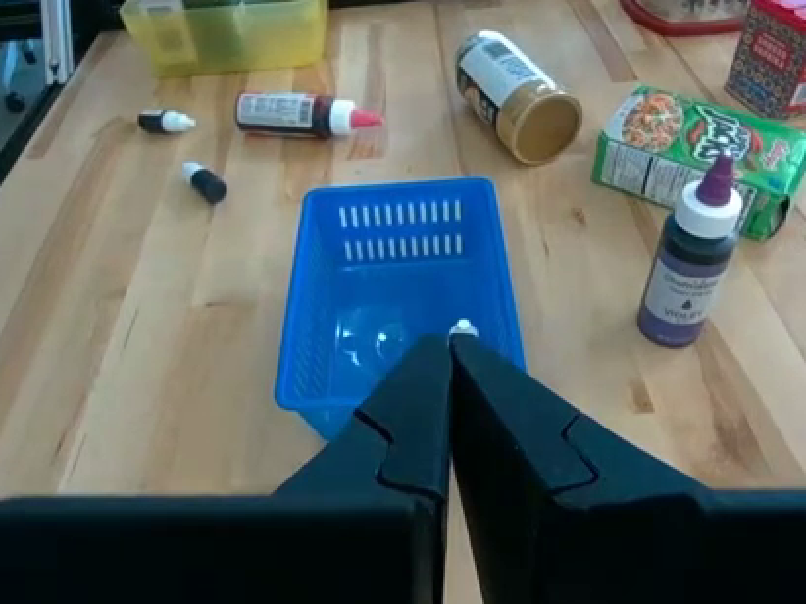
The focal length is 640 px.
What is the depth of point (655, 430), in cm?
32.0
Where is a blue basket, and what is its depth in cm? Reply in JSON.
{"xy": [399, 255], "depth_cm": 41.0}
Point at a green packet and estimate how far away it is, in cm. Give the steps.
Position in the image: (665, 134)
Endpoints: (606, 124), (794, 191)
Apparent size = √((794 - 606)² + (191 - 124)²) = 200 px
Physical size ≈ 12.2 cm
Depth = focal length × physical size / apparent size = 640 × 12.2 / 200 = 39.0 cm
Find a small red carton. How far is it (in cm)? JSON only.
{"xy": [797, 34], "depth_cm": 45.0}
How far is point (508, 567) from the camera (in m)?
0.070
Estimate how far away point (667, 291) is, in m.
0.328
